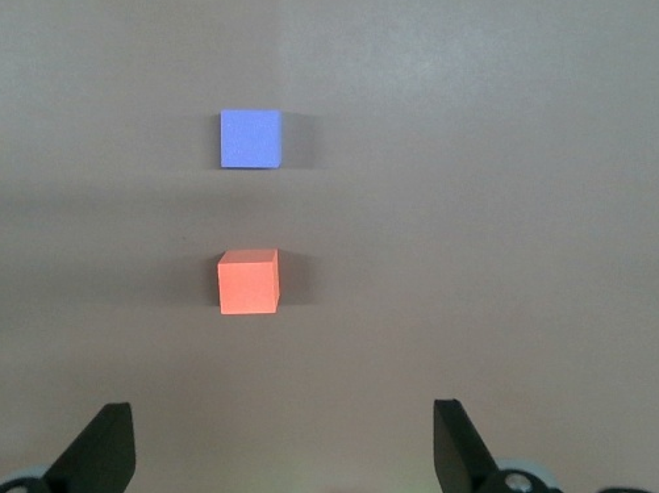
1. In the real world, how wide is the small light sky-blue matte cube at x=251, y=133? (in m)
~0.062 meters
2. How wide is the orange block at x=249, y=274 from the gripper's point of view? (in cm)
~6.6 centimeters
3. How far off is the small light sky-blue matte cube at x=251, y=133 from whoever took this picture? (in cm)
~53.1 centimeters
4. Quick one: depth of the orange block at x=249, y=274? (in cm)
~56.6 centimeters
